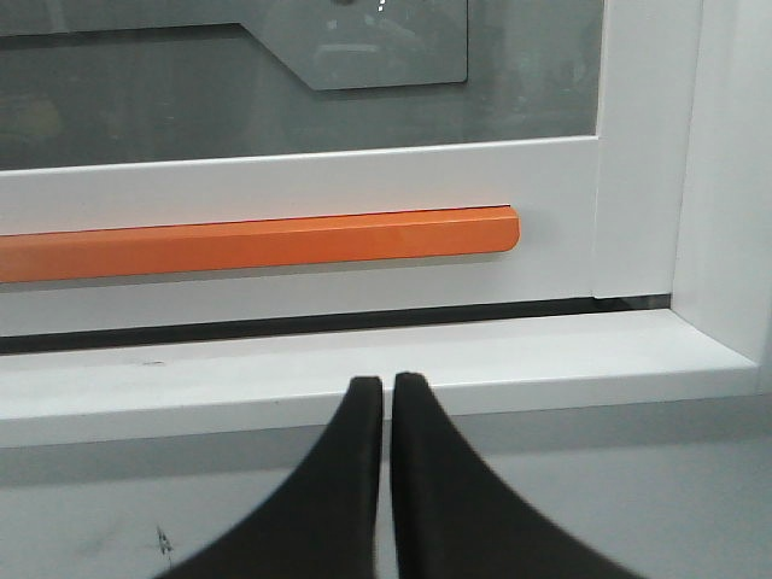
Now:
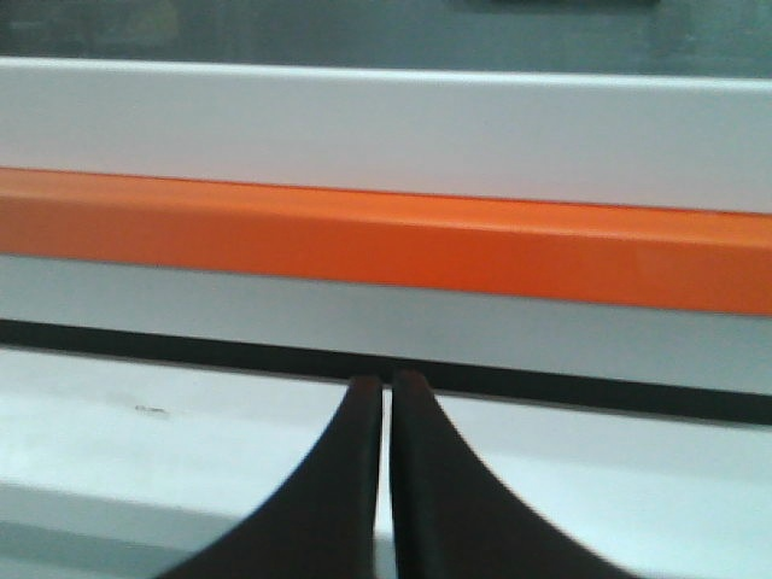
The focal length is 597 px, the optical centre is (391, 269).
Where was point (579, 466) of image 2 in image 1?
[378, 352]
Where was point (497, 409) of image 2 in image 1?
[333, 336]
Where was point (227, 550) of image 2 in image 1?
on the gripper
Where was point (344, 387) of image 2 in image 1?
[240, 340]
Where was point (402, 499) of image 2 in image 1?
on the gripper
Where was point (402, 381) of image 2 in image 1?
on the gripper
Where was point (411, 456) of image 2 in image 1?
on the gripper
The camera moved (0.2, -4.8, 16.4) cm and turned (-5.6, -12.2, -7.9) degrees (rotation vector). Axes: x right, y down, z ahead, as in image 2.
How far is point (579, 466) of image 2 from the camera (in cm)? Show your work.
Same point in image 1: (378, 352)
Lens distortion: small
With the camera's turn undone = (378, 352) rotated by (5.6, 12.2, 7.9) degrees = (498, 300)
Parallax in y = 300 − 466 = -166 px
Pixels from centre = 300 − 269 = 31 px
Depth = (focal length × move down − pixels from centre × move ahead) / parallax = (597 × (-4.8) − 31 × 16.4) / (-166) = (-2865.6 − 508.4) / (-166) = -3374 / (-166) = 20.3 cm
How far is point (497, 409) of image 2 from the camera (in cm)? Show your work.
Same point in image 1: (333, 336)
Lens distortion: small
With the camera's turn undone = (333, 336) rotated by (5.6, 12.2, 7.9) degrees = (456, 278)
Parallax in y = 278 − 409 = -131 px
Pixels from centre = 278 − 269 = 9 px
Depth = (focal length × move down − pixels from centre × move ahead) / parallax = (597 × (-4.8) − 9 × 16.4) / (-131) = (-2865.6 − 147.6) / (-131) = -3013.2 / (-131) = 23.0 cm
